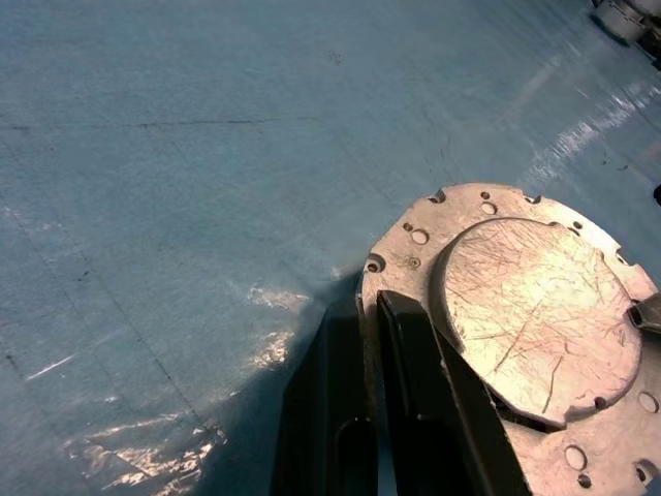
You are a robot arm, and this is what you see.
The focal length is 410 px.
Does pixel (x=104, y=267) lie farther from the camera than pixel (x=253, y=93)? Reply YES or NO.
NO
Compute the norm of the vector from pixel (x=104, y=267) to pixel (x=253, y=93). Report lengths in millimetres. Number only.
104
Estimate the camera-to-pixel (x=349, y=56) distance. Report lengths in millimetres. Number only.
234
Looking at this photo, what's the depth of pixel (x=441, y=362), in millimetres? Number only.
71
